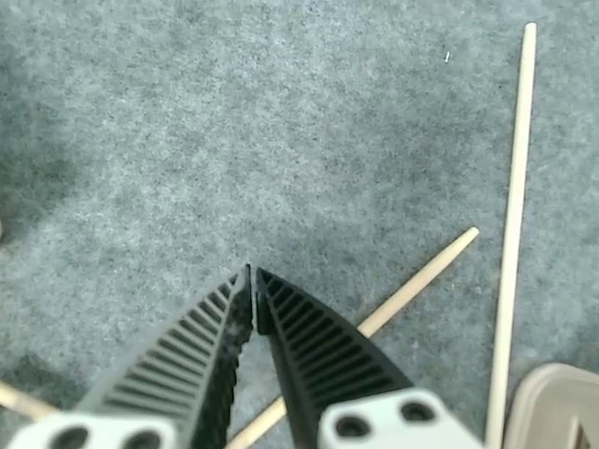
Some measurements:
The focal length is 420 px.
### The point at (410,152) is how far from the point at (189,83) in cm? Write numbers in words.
nine centimetres

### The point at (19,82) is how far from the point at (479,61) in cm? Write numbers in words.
eighteen centimetres

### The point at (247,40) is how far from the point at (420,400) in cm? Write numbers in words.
fourteen centimetres

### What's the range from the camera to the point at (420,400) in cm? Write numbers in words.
seven centimetres

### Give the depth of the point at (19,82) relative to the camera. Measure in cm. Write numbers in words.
fifteen centimetres

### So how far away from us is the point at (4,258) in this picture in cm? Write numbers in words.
fifteen centimetres

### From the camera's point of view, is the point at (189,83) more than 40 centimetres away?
no

